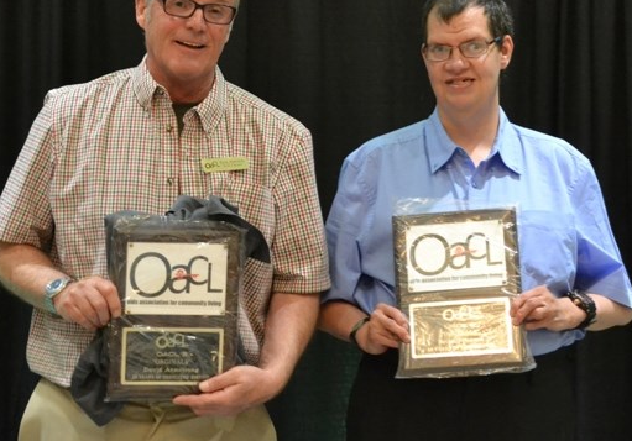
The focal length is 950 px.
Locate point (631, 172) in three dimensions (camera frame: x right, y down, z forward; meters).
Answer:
(0.98, -0.15, 2.96)

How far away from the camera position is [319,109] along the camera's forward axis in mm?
2987

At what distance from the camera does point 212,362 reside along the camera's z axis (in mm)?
1939

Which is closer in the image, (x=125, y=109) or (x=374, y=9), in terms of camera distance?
(x=125, y=109)

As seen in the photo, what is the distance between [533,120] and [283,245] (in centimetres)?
113

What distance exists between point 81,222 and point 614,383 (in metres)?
1.78

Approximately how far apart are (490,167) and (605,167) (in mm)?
838

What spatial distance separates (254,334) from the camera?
2205 millimetres

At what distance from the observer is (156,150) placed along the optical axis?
2137mm

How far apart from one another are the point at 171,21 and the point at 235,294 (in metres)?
0.63

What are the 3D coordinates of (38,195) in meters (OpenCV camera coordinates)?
(-0.62, -0.06, 2.14)

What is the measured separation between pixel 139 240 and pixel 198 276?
14cm

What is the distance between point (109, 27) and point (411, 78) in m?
0.95

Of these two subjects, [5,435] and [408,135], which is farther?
[5,435]

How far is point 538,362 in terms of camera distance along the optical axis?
87.5 inches

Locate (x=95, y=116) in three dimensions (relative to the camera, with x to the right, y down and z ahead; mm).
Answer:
(-500, -236, 2160)

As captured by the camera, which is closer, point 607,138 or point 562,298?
point 562,298

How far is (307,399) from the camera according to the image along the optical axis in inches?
117

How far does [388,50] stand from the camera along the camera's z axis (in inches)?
118

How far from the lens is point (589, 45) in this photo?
296cm

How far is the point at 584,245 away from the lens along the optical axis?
7.65ft
